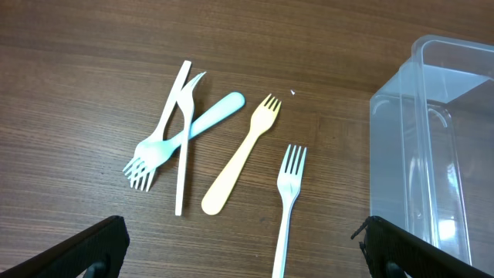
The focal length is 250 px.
<question>Determine whether the white fork at pixel (290, 174) is positioned to the right of the gripper in the frame. Answer yes or no.</question>
<answer>Yes</answer>
<question>Determine how far the end effector tips are from the cream handle at pixel (217, 195).</question>
<answer>About 0.175 meters</answer>
<question>how far do the fingers have to go forward to get to the white fork at pixel (290, 174)</question>
<answer>About 0.165 meters</answer>
